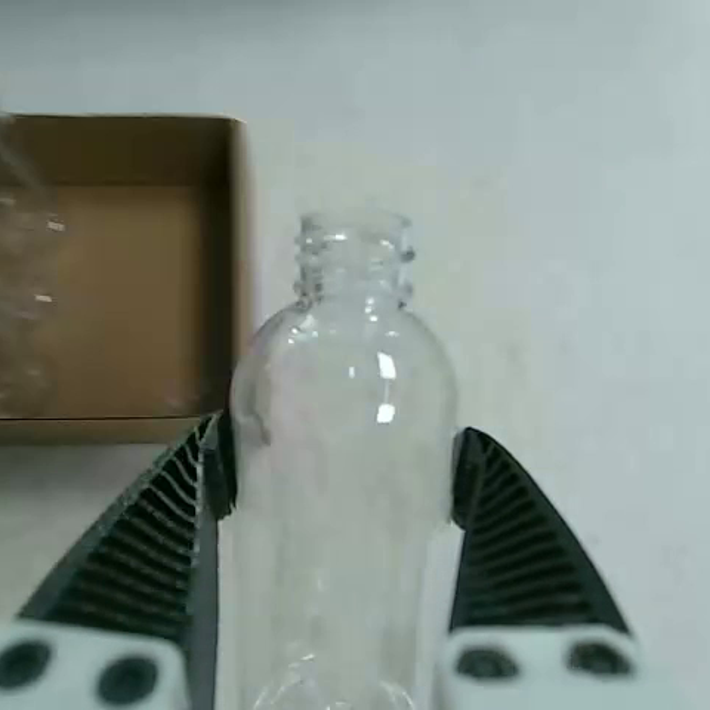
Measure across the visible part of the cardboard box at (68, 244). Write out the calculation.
Real span ~ 16.8 cm
Opposite edges: (68, 117), (68, 441)
Span in pixels = 441 - 117 = 324 px
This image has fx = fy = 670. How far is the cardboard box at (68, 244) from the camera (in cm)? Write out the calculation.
Distance from the camera = focal length * real span / span in pixels = 670 * 16.8 / 324 = 34.7 cm
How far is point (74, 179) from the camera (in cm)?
38.6
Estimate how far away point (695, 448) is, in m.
0.350
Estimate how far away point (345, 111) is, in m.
0.425
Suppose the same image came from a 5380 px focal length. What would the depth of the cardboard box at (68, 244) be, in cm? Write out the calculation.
Distance from the camera = focal length * real span / span in pixels = 5380 * 16.8 / 324 = 279.0 cm
